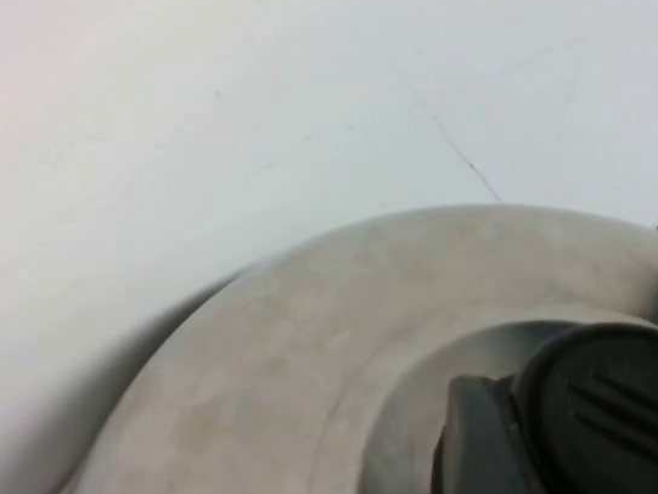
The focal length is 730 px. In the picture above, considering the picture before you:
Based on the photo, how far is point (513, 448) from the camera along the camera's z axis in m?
0.09

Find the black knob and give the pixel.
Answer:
(629, 416)

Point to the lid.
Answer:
[281,375]

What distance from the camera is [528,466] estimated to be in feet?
0.28

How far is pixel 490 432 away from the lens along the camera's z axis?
3.61 inches

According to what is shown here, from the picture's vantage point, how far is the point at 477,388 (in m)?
0.11
